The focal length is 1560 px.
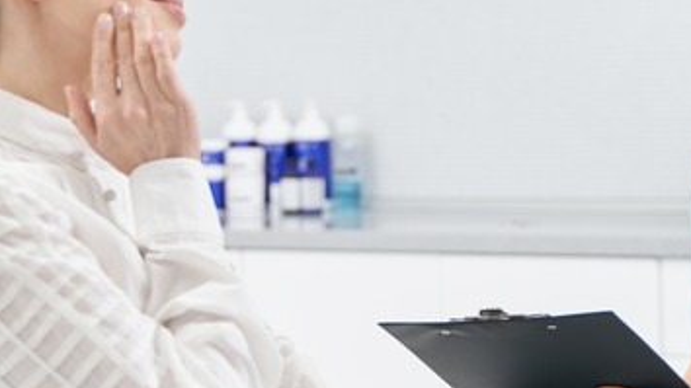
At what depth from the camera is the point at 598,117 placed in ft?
10.1

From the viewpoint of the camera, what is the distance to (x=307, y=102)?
3329mm

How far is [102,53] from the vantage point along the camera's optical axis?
4.24 feet

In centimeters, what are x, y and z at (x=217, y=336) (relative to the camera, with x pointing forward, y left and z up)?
(119, 10, -11)

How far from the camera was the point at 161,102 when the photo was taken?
127 centimetres

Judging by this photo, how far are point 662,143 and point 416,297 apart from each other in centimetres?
62

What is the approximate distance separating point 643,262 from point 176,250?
1.48 meters

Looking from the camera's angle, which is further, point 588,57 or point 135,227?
point 588,57

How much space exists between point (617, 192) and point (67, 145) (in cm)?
191

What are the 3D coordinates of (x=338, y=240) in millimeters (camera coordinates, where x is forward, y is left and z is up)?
(2811, 12, -84)

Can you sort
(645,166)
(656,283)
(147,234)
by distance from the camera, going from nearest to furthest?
(147,234) → (656,283) → (645,166)

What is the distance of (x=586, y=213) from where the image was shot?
3.10 metres

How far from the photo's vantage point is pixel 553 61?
311cm

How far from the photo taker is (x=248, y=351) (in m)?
1.22

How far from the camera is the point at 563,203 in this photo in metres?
3.12

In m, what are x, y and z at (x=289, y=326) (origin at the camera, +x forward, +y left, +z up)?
(2.89, 0.10, -0.24)

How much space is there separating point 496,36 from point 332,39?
1.21 feet

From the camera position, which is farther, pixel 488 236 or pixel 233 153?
pixel 233 153

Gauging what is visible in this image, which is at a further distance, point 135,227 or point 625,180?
point 625,180

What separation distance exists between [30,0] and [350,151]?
6.41 feet

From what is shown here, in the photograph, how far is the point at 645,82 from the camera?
9.93ft

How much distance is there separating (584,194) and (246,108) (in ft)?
2.55

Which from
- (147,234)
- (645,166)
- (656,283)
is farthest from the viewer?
(645,166)
